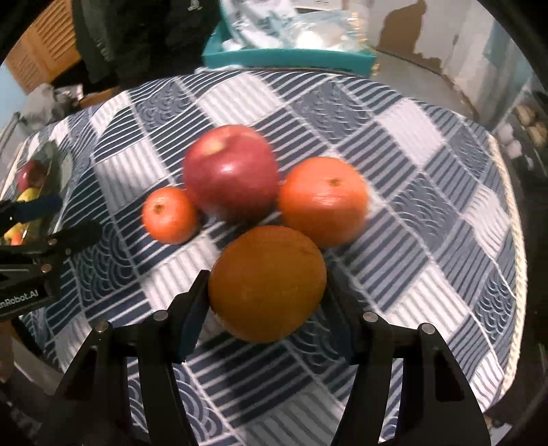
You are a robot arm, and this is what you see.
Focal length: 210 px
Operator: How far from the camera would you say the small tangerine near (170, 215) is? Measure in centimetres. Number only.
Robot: 14.1
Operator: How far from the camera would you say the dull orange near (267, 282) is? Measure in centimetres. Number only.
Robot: 8.6
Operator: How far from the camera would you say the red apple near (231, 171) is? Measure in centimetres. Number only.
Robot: 12.8
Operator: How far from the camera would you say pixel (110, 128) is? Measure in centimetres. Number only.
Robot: 20.9
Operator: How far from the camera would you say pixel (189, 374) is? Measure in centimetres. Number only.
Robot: 12.3
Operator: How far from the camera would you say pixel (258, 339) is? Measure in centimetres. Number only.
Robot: 9.3
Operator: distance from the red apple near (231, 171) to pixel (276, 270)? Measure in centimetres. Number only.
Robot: 7.1
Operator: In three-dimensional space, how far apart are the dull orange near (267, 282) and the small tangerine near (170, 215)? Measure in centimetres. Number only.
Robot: 9.3
